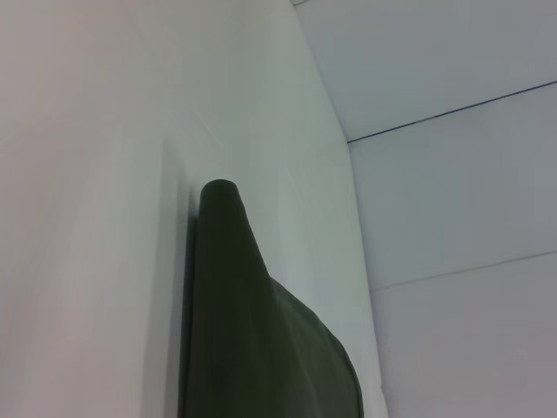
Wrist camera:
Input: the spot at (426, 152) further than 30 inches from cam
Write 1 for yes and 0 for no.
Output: 1
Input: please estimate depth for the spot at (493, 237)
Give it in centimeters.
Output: Roughly 96.2 centimeters from the viewpoint.
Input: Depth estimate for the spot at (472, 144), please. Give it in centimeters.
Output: 108.6 centimeters.
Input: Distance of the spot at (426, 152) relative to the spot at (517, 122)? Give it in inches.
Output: 7.2 inches
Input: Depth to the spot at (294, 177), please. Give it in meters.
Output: It's roughly 0.661 meters from the lens.
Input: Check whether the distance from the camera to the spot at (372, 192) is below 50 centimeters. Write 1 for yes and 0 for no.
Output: 0
